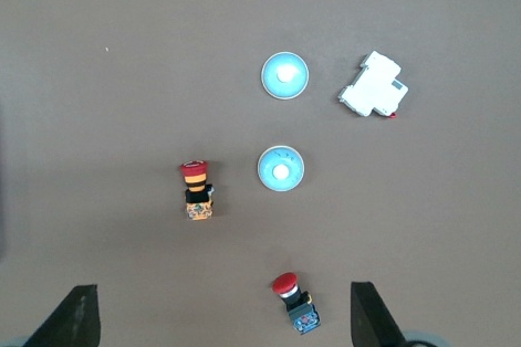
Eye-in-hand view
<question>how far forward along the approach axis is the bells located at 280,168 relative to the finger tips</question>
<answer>406 millimetres</answer>
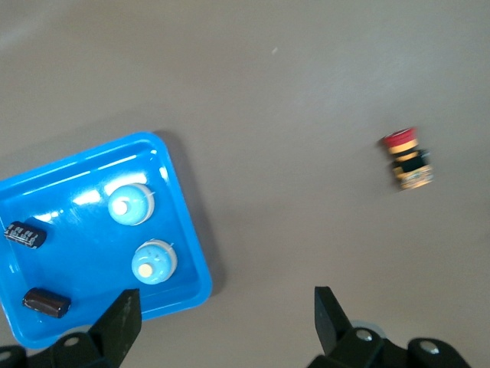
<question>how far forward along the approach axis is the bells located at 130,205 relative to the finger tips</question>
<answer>256 millimetres</answer>
